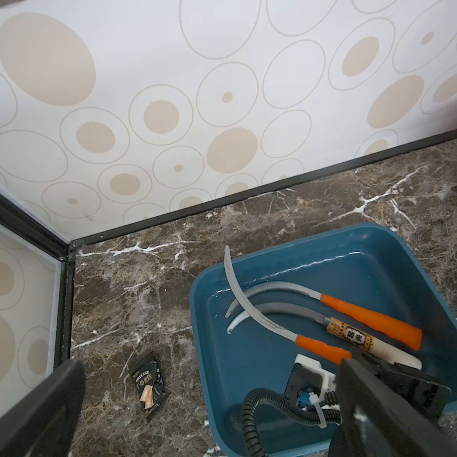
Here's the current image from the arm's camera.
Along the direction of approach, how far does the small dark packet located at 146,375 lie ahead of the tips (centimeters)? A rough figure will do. 20 centimeters from the fingertips.
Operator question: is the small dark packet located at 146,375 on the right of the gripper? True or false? false
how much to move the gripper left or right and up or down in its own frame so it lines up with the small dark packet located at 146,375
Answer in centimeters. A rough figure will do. Move 10 centimeters to the left and 30 centimeters down.
